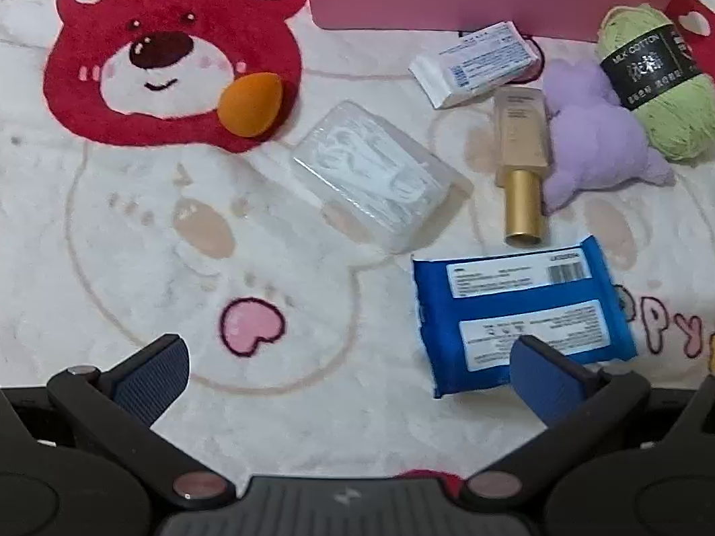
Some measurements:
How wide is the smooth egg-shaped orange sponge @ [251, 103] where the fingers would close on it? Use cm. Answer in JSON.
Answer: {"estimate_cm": 4.4}
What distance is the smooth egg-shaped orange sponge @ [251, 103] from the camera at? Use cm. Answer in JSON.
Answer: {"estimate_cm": 32.7}
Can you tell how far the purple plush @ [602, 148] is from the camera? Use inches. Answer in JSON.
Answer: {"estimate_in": 11.9}
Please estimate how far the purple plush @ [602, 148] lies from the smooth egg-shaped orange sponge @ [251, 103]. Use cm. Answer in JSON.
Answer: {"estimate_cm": 23.8}
